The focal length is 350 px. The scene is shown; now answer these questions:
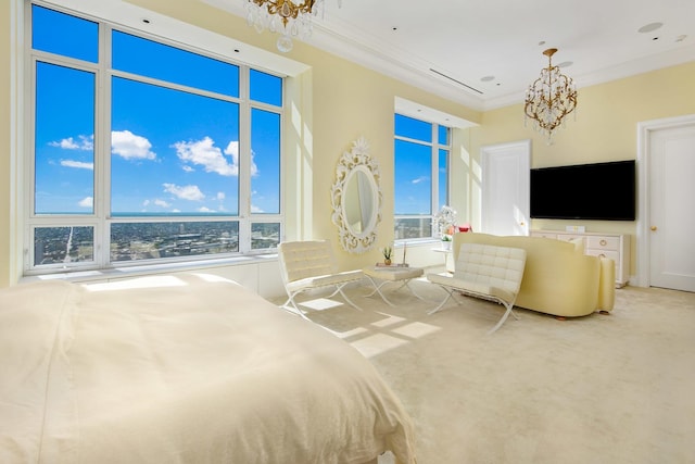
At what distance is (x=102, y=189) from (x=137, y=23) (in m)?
1.73

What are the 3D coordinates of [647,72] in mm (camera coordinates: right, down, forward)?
(4521, -2404, 5340)

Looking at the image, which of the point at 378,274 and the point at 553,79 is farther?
the point at 553,79

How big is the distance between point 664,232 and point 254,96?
6230mm

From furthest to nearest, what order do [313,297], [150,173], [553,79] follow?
[553,79] > [313,297] > [150,173]

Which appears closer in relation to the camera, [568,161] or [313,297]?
[313,297]

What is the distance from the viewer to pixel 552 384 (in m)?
2.37

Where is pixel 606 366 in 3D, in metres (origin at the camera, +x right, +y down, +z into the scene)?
(1.92, 1.00, 2.63)

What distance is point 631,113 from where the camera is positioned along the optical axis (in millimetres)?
5480

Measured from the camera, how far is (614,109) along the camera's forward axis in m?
5.66

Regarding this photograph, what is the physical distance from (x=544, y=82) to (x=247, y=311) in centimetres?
593

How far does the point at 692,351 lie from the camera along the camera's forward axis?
2918 mm

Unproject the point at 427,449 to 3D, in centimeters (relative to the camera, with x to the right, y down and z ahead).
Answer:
(39, 106, 173)

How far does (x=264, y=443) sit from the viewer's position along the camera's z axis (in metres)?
0.95

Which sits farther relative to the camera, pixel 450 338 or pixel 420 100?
pixel 420 100

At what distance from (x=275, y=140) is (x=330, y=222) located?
1395 millimetres

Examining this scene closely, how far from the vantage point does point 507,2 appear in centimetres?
395

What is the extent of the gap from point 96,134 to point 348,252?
3.30m

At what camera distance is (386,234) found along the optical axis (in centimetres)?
569

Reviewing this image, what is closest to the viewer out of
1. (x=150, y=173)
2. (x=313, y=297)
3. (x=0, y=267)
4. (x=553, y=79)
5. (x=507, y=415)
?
(x=507, y=415)

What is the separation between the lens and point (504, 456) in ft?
5.50

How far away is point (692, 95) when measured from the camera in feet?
16.3

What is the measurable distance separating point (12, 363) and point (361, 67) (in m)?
5.23
